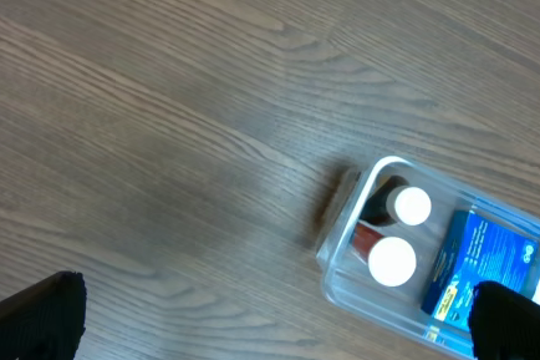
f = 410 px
gripper opening for the white cap at pixel [392, 255] (centimeters): 3.4
deeper of the white cap at pixel [392, 255] and the blue box: blue box
